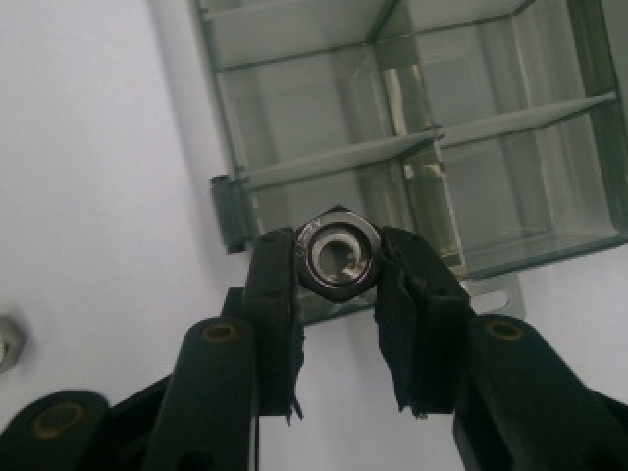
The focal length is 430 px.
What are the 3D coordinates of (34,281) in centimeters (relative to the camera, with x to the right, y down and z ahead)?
(-10.7, 1.8, 15.9)

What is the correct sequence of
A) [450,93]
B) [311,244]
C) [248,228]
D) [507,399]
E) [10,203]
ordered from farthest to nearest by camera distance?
[450,93], [10,203], [248,228], [311,244], [507,399]

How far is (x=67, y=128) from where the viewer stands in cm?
15.9

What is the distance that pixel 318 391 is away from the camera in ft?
0.57

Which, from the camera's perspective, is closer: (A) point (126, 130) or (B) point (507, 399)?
(B) point (507, 399)

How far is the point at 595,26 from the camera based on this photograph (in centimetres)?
14.2

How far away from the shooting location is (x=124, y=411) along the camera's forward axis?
61 millimetres

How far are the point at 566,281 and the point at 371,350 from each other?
9.1 cm

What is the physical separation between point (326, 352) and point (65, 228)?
0.372 ft

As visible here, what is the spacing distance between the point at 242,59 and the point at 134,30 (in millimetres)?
44

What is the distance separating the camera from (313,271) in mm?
88

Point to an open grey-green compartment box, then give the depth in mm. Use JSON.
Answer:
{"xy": [436, 128], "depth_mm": 136}

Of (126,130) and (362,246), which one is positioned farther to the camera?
(126,130)

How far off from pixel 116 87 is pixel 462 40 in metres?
0.14

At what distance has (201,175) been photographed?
16.7cm

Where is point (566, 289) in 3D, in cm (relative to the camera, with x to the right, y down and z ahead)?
(11.0, 2.4, 18.9)

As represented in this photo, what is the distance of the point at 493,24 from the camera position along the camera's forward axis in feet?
0.59

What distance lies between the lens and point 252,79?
167mm

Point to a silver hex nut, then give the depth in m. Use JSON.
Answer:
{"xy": [334, 254], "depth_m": 0.089}
